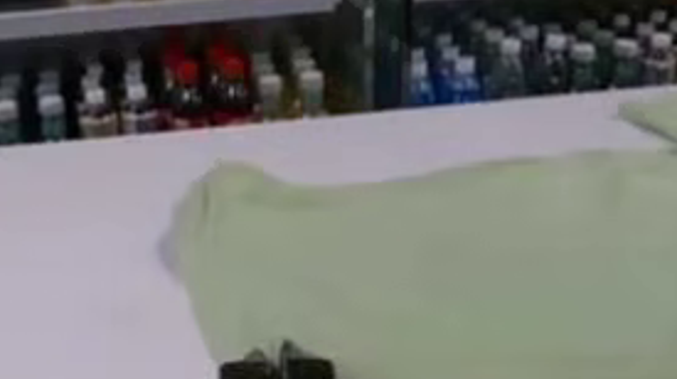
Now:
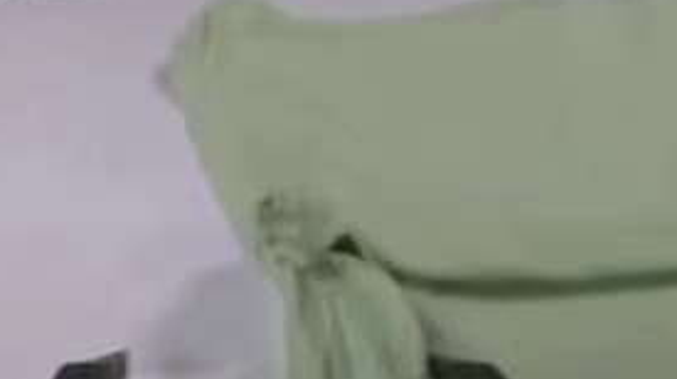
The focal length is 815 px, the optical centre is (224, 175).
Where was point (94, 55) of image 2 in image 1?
[97, 216]
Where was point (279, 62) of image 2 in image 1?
[272, 225]
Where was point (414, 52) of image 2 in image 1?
[400, 214]
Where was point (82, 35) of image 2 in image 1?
[84, 194]
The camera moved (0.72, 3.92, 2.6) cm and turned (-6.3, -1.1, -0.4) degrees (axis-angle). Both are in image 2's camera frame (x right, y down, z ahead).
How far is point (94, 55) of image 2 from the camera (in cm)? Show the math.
Same point in image 1: (97, 216)
Lens distortion: small
Without the rotation = (97, 216) rotated by (6.3, 1.1, 0.4) degrees = (113, 125)
Disparity in y = 125 - 55 = 70 px
Pixels from centre = 125 - 175 = -50 px
Depth = (focal length * move down - pixels from centre * move ahead) / disparity = (815 * 3.92 - (-50) * 2.6) / 70 = (3194.8 - (-130)) / 70 = 3324.8 / 70 = 47.5 cm
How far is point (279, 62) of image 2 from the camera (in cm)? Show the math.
Same point in image 1: (272, 225)
Lens distortion: small
Without the rotation = (272, 225) rotated by (6.3, 1.1, 0.4) degrees = (288, 136)
Disparity in y = 136 - 62 = 74 px
Pixels from centre = 136 - 175 = -39 px
Depth = (focal length * move down - pixels from centre * move ahead) / disparity = (815 * 3.92 - (-39) * 2.6) / 74 = (3194.8 - (-101.4)) / 74 = 3296.2 / 74 = 44.5 cm
